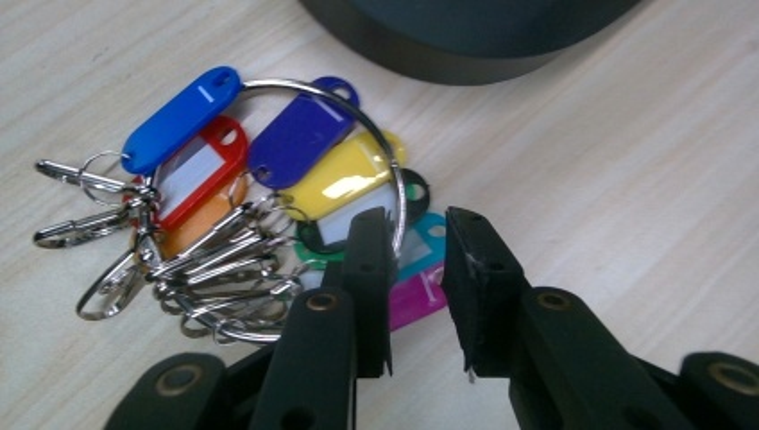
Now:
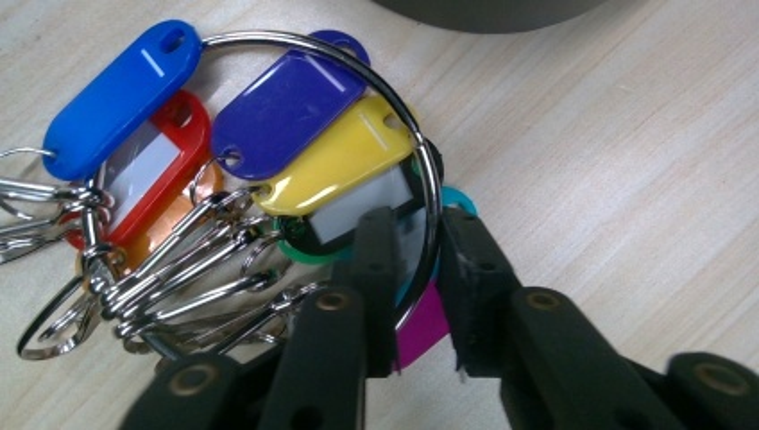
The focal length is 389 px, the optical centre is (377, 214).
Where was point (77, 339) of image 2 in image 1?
[120, 305]
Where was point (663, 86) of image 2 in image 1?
[593, 130]
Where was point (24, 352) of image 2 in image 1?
[81, 313]
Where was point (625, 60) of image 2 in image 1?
[561, 109]
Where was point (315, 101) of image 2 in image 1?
[321, 128]
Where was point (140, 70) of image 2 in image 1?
[196, 99]
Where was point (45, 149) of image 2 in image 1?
[123, 153]
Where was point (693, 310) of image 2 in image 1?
[633, 317]
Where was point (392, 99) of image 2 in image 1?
[374, 131]
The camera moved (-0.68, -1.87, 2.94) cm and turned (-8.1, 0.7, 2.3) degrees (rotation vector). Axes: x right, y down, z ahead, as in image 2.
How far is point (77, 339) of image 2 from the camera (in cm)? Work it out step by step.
Match in image 1: (120, 305)
Lens distortion: small
With the camera's turn undone = (120, 305) rotated by (8.1, -0.7, -2.3) degrees = (122, 259)
Parallax in y = 259 - 339 = -80 px
Pixels from centre = 259 - 214 = 45 px
Depth = (focal length × move down - pixels from centre × move ahead) / parallax = (389 × (-1.87) - 45 × 2.94) / (-80) = (-727.43 - 132.3) / (-80) = -859.73 / (-80) = 10.7 cm
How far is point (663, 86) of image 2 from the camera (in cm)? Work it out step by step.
Match in image 1: (593, 130)
Lens distortion: small
With the camera's turn undone = (593, 130) rotated by (8.1, -0.7, -2.3) degrees = (591, 62)
Parallax in x = 591 - 663 = -72 px
Pixels from centre = 591 - 377 = 214 px
Depth = (focal length × move right - pixels from centre × move ahead) / parallax = (389 × (-0.68) - 214 × 2.94) / (-72) = (-264.52 - 629.16) / (-72) = -893.68 / (-72) = 12.4 cm
